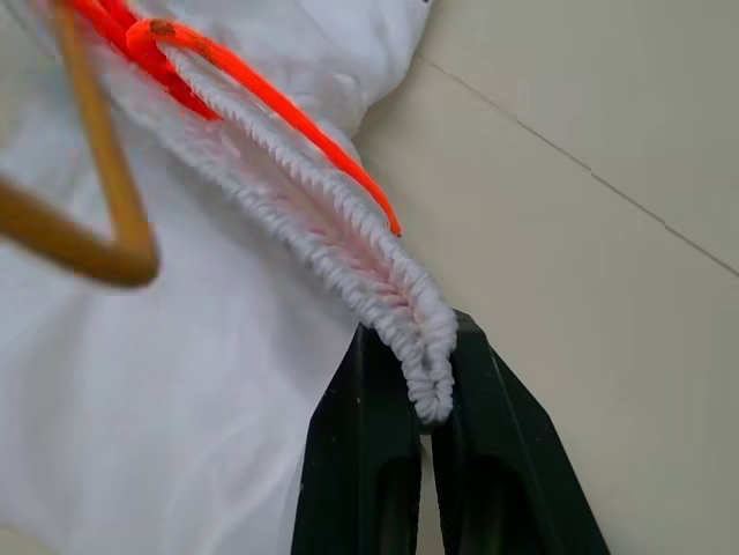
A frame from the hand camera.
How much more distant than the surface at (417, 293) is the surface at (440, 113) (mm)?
The surface at (440, 113) is 179 millimeters farther back.
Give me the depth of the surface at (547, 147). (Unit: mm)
Depth: 245 millimeters.
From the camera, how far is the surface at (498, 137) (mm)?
246 millimeters.
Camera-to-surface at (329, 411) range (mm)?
Roughly 62 millimeters from the viewpoint.
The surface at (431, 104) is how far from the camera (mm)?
Looks like 250 millimeters.
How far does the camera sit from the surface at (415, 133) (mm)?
Its depth is about 238 millimeters.
